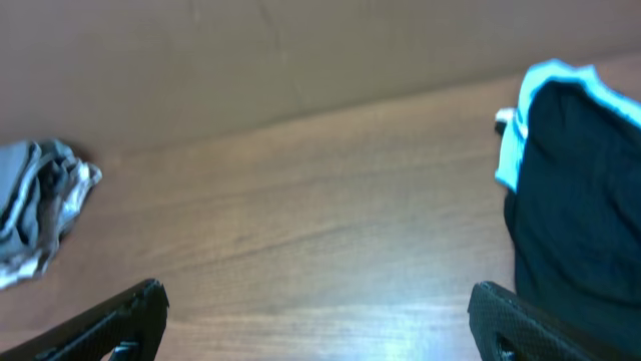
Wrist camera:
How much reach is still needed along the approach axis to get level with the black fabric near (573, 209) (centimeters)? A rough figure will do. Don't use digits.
twenty-seven centimetres
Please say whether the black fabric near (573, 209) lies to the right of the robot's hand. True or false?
true
